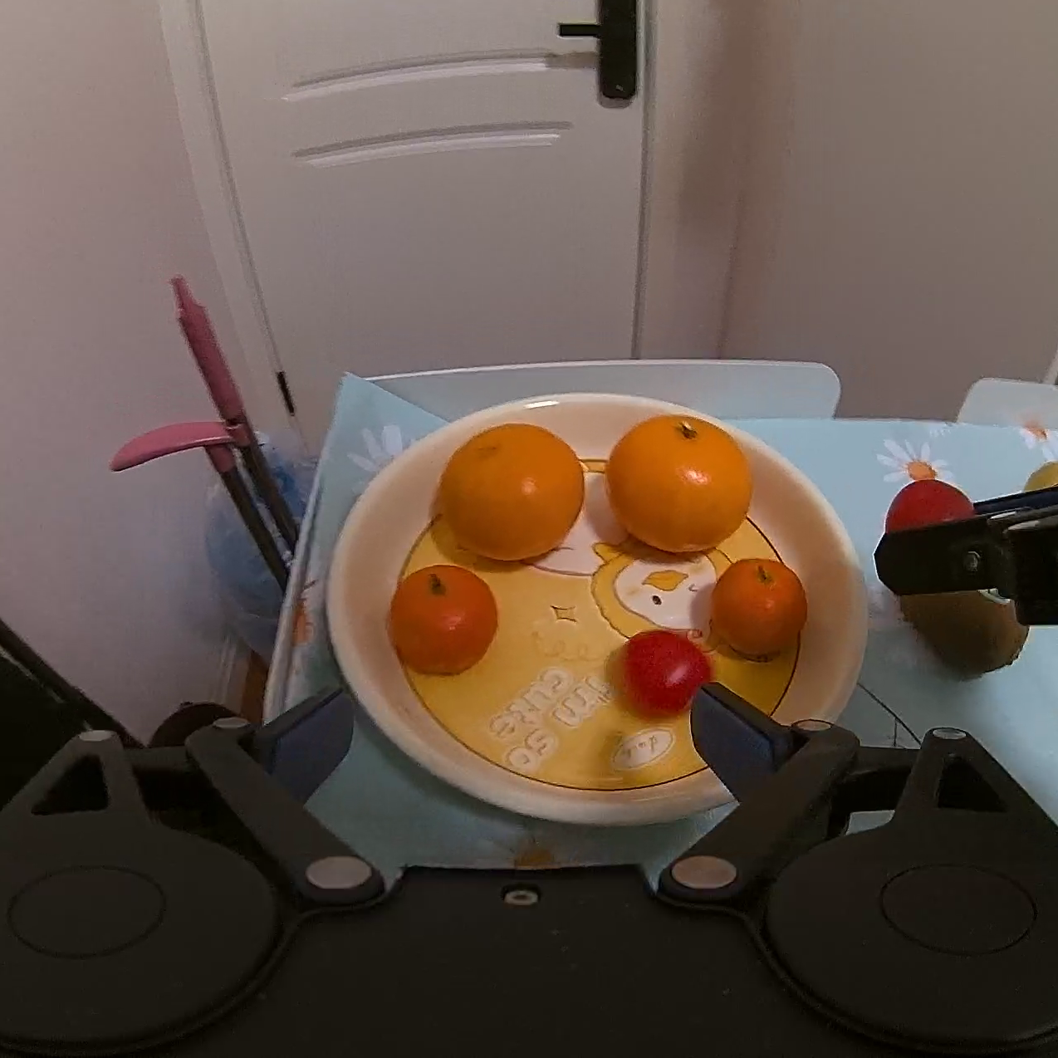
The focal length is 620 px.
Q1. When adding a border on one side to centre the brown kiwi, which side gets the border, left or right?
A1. right

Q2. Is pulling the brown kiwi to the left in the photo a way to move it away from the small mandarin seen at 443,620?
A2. no

